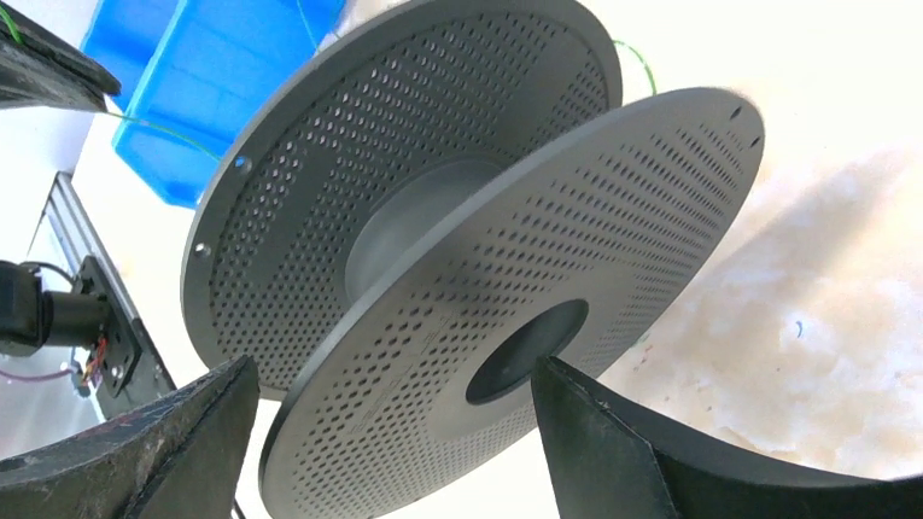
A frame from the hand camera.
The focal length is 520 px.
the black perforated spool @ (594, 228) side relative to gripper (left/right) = right
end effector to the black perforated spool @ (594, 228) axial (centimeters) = 1.4
